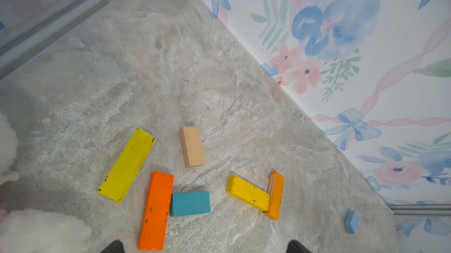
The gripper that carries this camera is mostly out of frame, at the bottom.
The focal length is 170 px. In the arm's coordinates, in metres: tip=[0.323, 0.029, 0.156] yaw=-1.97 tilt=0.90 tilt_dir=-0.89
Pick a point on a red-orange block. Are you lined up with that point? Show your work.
Red-orange block: at (151, 233)
Going straight down, the gripper lands at: (150, 224)
Offset right in the image: about 0.003 m
Offset up in the image: about -0.010 m
Image right, in the arm's axes = (cos(yaw), sin(yaw)) = (cos(-1.97), sin(-1.97)) = (-0.389, -0.921)
Image up, in the arm's axes = (-sin(yaw), cos(yaw)) = (0.921, -0.389)
Move = offset right * image right + offset up * image up = 0.003 * (-0.389, -0.921) + (-0.010) * (0.921, -0.389) = (-0.010, 0.001) m
Goal = tip + move = (0.323, 0.029) + (-0.010, 0.001) = (0.313, 0.030) m
Distance to move = sqrt((-0.010)^2 + 0.001^2) = 0.010 m
Lined up (within 0.02 m)? 0.010 < 0.02, so yes
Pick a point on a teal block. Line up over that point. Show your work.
Teal block: at (188, 204)
Going straight down, the gripper lands at: (150, 224)
Offset right in the image: about 0.050 m
Offset up in the image: about 0.022 m
Image right, in the arm's axes = (cos(yaw), sin(yaw)) = (cos(-1.97), sin(-1.97)) = (-0.389, -0.921)
Image up, in the arm's axes = (-sin(yaw), cos(yaw)) = (0.921, -0.389)
Move = offset right * image right + offset up * image up = 0.050 * (-0.389, -0.921) + 0.022 * (0.921, -0.389) = (0.001, -0.055) m
Goal = tip + move = (0.323, 0.029) + (0.001, -0.055) = (0.324, -0.026) m
Distance to move = sqrt(0.001^2 + (-0.055)^2) = 0.055 m
Lined up to begin with (within 0.02 m)? 0.055 >= 0.02, so no
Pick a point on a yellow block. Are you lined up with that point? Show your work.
Yellow block: at (116, 184)
Going straight down, the gripper lands at: (150, 224)
Offset right in the image: about -0.043 m
Offset up in the image: about 0.044 m
Image right, in the arm's axes = (cos(yaw), sin(yaw)) = (cos(-1.97), sin(-1.97)) = (-0.389, -0.921)
Image up, in the arm's axes = (-sin(yaw), cos(yaw)) = (0.921, -0.389)
Move = offset right * image right + offset up * image up = -0.043 * (-0.389, -0.921) + 0.044 * (0.921, -0.389) = (0.057, 0.022) m
Goal = tip + move = (0.323, 0.029) + (0.057, 0.022) = (0.380, 0.051) m
Distance to move = sqrt(0.057^2 + 0.022^2) = 0.061 m
Lined up (within 0.02 m)? 0.061 >= 0.02, so no
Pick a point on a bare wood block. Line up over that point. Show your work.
Bare wood block: at (190, 135)
Going straight down, the gripper lands at: (150, 224)
Offset right in the image: about 0.050 m
Offset up in the image: about 0.118 m
Image right, in the arm's axes = (cos(yaw), sin(yaw)) = (cos(-1.97), sin(-1.97)) = (-0.389, -0.921)
Image up, in the arm's axes = (-sin(yaw), cos(yaw)) = (0.921, -0.389)
Move = offset right * image right + offset up * image up = 0.050 * (-0.389, -0.921) + 0.118 * (0.921, -0.389) = (0.089, -0.092) m
Goal = tip + move = (0.323, 0.029) + (0.089, -0.092) = (0.412, -0.063) m
Distance to move = sqrt(0.089^2 + (-0.092)^2) = 0.128 m
Lined up to begin with (within 0.02 m)? 0.128 >= 0.02, so no
